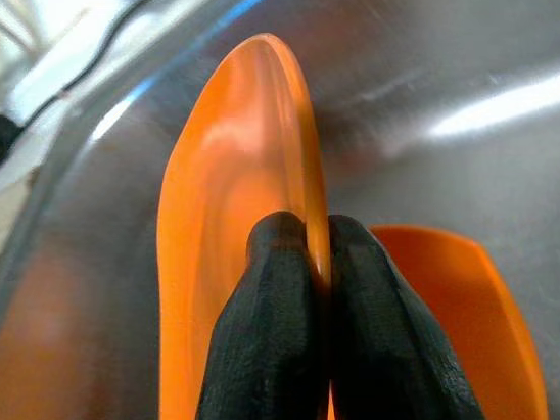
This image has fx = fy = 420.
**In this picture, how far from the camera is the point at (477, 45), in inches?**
11.2 in

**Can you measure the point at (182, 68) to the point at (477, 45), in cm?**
21.3 cm

